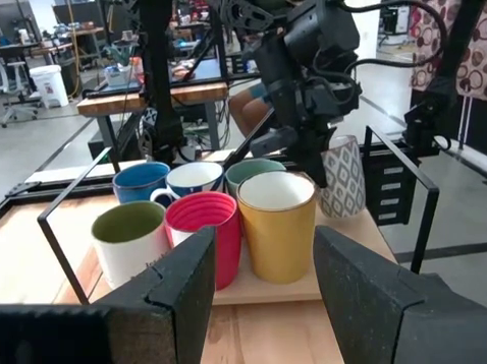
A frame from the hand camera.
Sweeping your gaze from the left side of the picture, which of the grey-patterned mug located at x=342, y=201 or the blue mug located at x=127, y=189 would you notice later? The grey-patterned mug
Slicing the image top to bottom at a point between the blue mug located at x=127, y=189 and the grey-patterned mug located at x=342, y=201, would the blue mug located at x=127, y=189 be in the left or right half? Left
